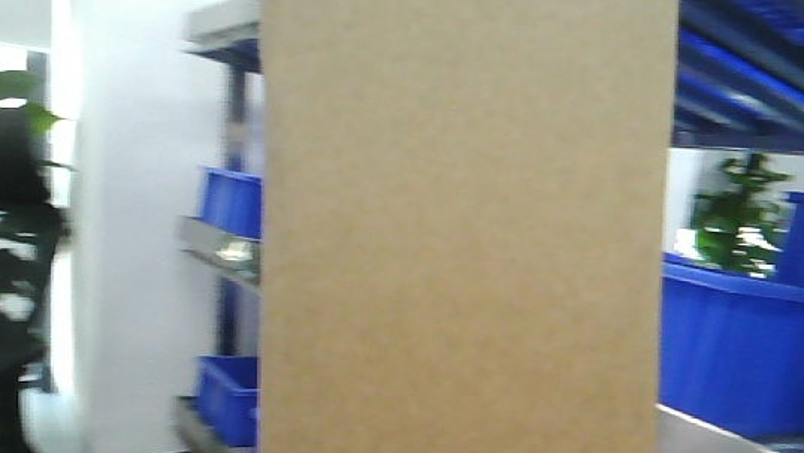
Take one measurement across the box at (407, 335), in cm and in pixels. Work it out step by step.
Real size ~ 4.6 cm
Opposite edges: (262, 334), (658, 338)
Size in the image = sqrt((658 - 262)**2 + (338 - 334)**2) = 396 px
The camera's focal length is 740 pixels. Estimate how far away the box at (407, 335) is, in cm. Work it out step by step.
Distance = focal length * real size / size in the image = 740 * 4.6 / 396 = 8.6 cm
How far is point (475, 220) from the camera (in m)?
0.083
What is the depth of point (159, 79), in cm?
196.3
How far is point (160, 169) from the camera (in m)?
2.012
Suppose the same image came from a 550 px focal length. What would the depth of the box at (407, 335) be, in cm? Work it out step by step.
Distance = focal length * real size / size in the image = 550 * 4.6 / 396 = 6.4 cm
